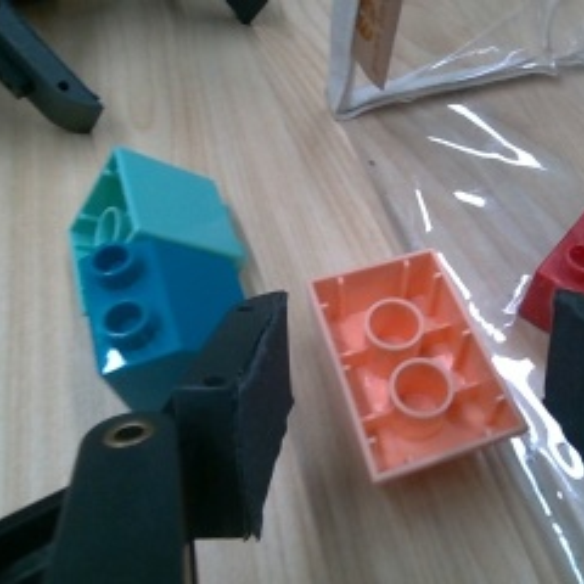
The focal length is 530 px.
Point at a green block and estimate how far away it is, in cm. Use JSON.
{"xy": [154, 200], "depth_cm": 12.9}
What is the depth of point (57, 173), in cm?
17.2
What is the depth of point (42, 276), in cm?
14.9
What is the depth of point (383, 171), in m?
0.176
